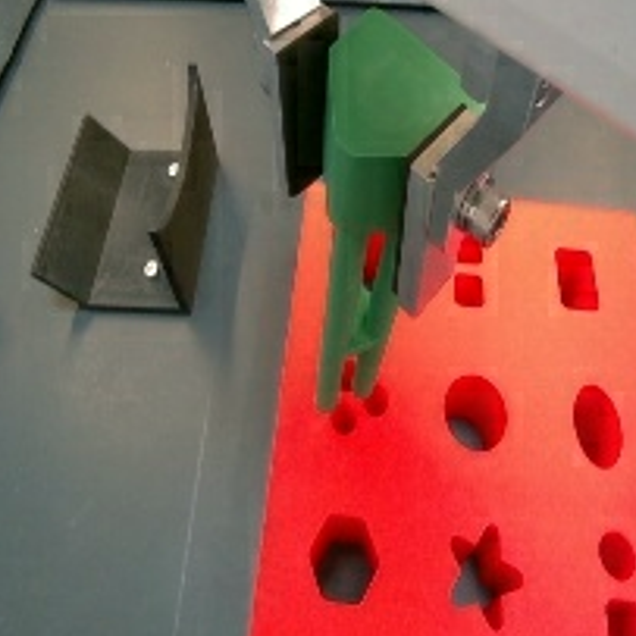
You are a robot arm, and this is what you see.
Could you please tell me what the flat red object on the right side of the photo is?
It is a board with variously shaped holes cut into it.
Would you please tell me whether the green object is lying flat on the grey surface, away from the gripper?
No, it is being held between the gripper's jaws.
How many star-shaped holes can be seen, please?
One star-shaped hole.
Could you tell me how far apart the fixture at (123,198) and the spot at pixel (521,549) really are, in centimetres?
That's roughly 35 centimetres.
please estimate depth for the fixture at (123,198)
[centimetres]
Estimated at 41 centimetres.
